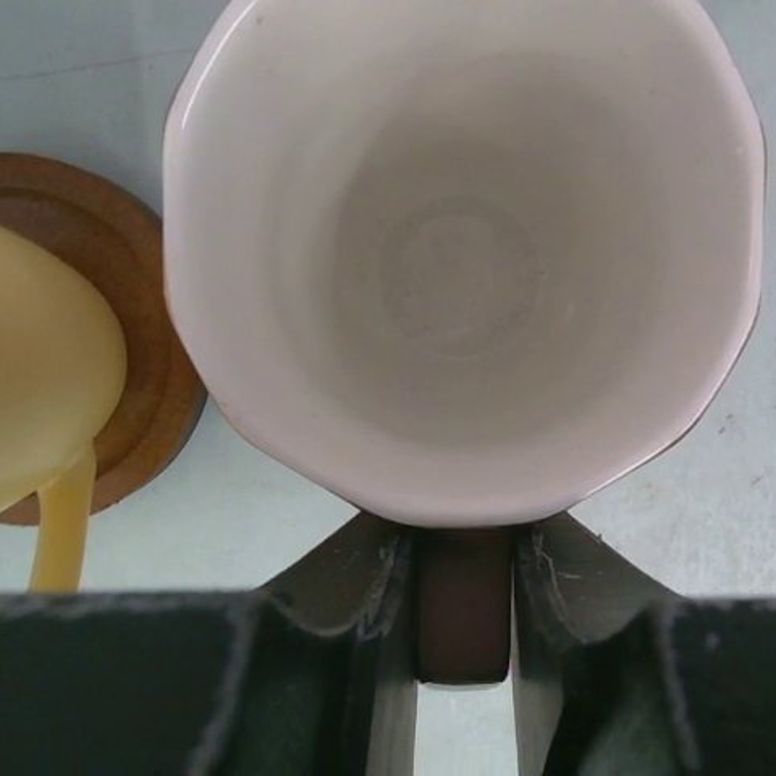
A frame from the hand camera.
### Would the gripper's fingertips stop short of the dark wooden coaster at (55, 202) on a forward move of 6 in? True or false?
False

### Which direction should the gripper move sideways to give the handle at (65, 497) a wide berth?
right

### Does the handle at (65, 497) need to move down or up in the image so that it reaches the dark wooden coaster at (55, 202)?
up

### moving the gripper 0.89 in forward: do the fingertips end up past the handle at (65, 497)? True or false?
True

### With the gripper camera fixed, should the dark wooden coaster at (55, 202) be shifted right or left to centre it horizontally?
right

